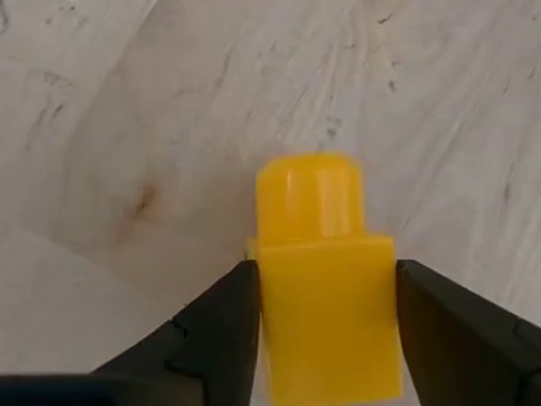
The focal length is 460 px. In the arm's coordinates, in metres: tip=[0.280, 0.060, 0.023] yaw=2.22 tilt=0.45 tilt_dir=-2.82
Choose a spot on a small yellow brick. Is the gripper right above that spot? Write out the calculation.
Small yellow brick: at (320, 296)
Going straight down, the gripper lands at: (325, 277)
Offset right in the picture: about -0.003 m
Offset up in the picture: about -0.004 m
Picture right, in the arm's axes = (cos(yaw), sin(yaw)) = (cos(2.22), sin(2.22)) = (-0.605, 0.797)
Picture up, in the arm's axes = (-sin(yaw), cos(yaw)) = (-0.797, -0.605)
Move = offset right * picture right + offset up * picture up = -0.003 * (-0.605, 0.797) + (-0.004) * (-0.797, -0.605) = (0.005, 0.000) m
Target = tip + move = (0.280, 0.060) + (0.005, 0.000) = (0.285, 0.060) m
Distance to move = sqrt(0.005^2 + 0.000^2) = 0.005 m
Lined up (within 0.02 m)? 0.005 < 0.02, so yes
